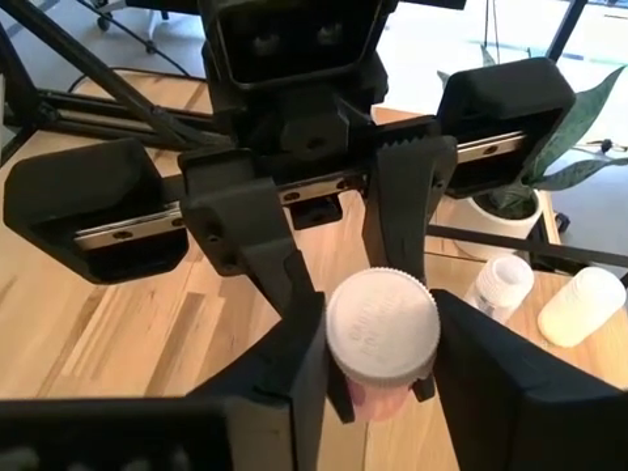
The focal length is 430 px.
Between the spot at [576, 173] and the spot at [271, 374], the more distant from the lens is the spot at [576, 173].
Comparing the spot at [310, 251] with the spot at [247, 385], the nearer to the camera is the spot at [247, 385].
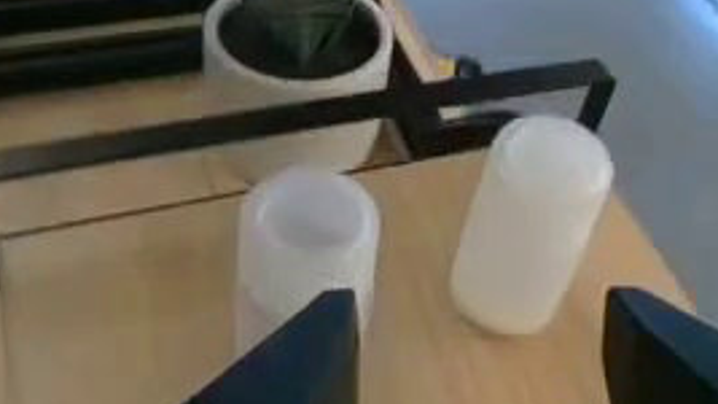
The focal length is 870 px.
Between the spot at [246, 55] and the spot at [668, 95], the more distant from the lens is the spot at [668, 95].
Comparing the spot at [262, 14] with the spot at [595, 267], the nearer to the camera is the spot at [595, 267].
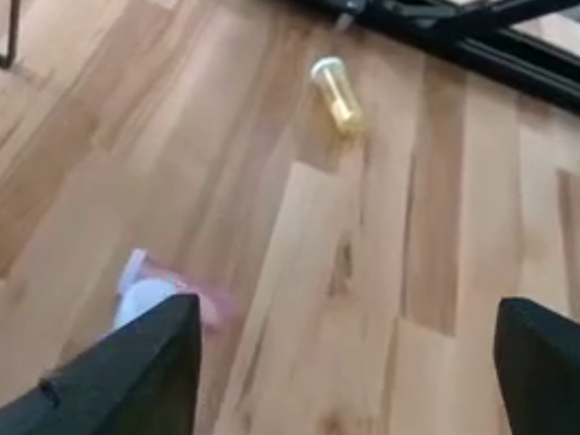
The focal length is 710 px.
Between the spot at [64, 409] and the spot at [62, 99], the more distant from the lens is the spot at [62, 99].
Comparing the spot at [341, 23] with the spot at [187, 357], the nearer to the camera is the spot at [187, 357].
